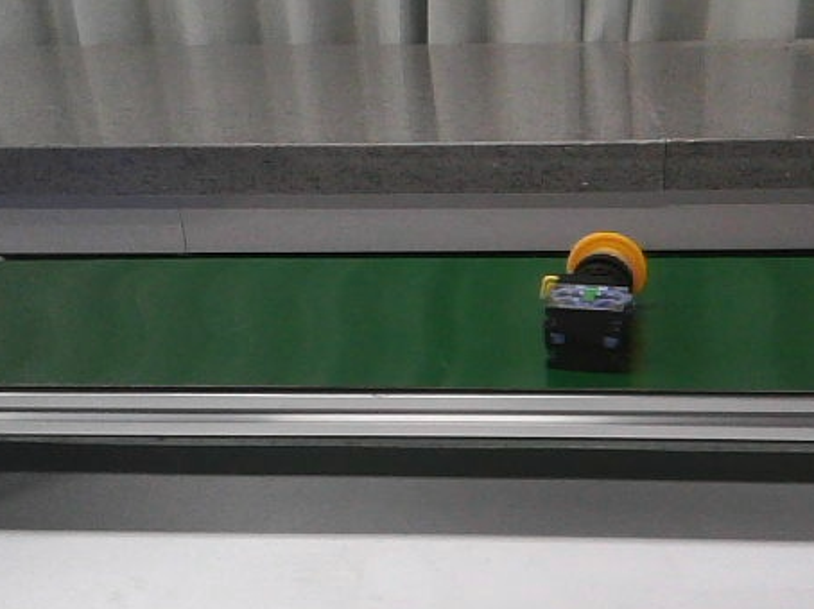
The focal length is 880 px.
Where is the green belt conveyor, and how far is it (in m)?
(443, 348), 0.391 m
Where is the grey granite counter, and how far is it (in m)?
(27, 120), 1.301 m
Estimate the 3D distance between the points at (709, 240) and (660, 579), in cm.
38.6
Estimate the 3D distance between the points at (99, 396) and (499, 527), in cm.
17.7
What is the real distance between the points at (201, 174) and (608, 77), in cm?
72.2
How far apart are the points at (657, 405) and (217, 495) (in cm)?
20.7
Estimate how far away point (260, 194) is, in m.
0.684
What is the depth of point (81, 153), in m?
0.663
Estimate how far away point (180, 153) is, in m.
0.660
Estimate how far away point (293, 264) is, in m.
0.485
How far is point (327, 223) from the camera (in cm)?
69.3
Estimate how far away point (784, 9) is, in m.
1.208
